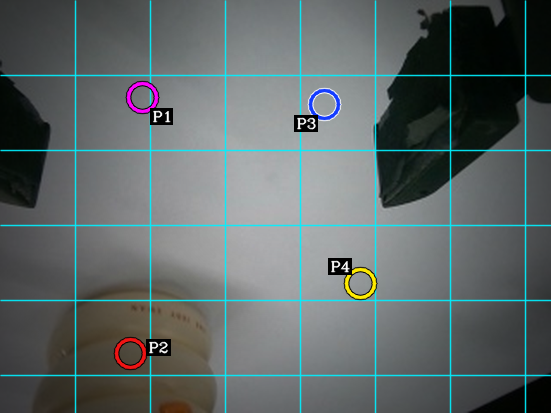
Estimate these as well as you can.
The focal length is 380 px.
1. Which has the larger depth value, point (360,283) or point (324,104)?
Point (360,283).
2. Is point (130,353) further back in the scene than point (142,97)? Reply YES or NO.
YES.
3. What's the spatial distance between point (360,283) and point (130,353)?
16.6 cm.
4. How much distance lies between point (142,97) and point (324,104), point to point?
8.4 cm.
